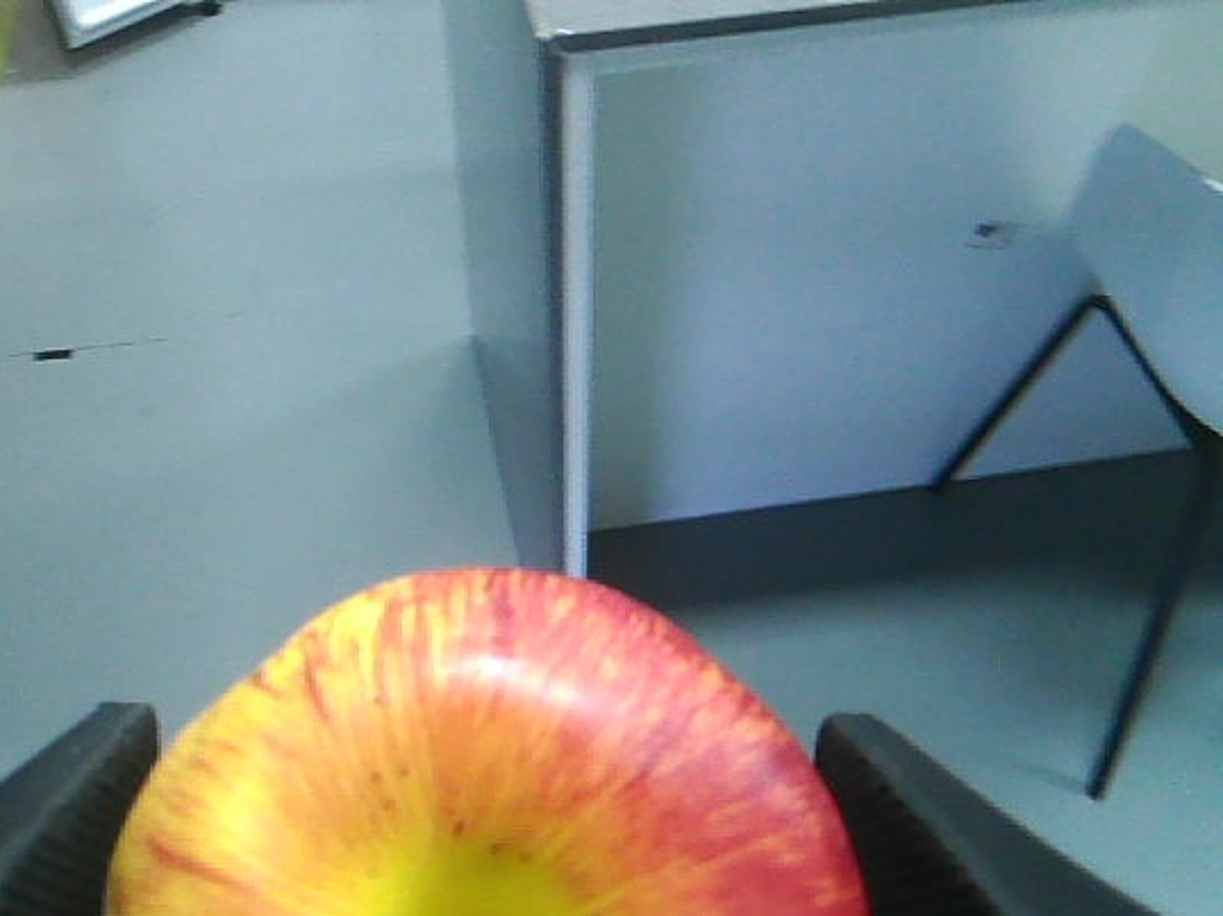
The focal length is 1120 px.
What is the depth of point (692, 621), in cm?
156.8
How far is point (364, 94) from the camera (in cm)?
246.6
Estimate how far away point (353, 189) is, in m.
2.235
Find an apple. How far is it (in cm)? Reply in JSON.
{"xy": [485, 844], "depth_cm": 9.7}
